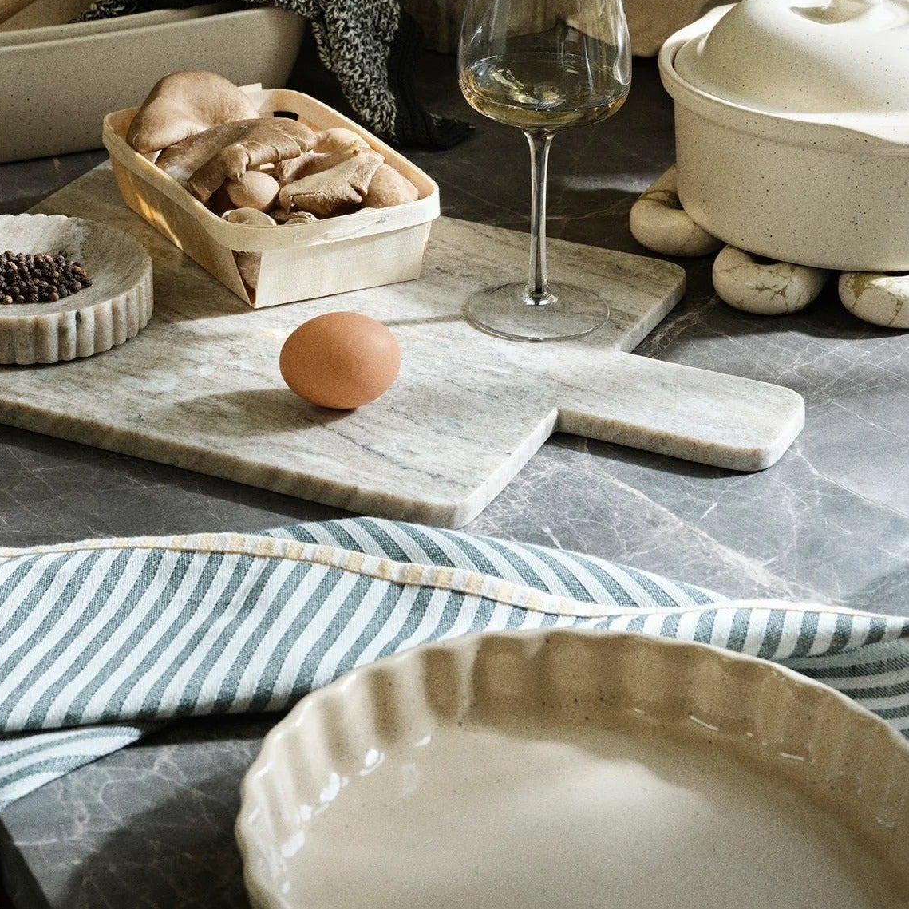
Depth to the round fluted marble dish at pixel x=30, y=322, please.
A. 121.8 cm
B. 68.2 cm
A
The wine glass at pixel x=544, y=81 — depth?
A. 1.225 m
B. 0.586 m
A
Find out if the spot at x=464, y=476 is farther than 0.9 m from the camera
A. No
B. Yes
B
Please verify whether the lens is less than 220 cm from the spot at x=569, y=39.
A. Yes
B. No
A
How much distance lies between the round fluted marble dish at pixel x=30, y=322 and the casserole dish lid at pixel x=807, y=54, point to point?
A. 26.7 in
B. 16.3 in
B
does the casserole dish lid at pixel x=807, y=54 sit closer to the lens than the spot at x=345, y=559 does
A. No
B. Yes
A
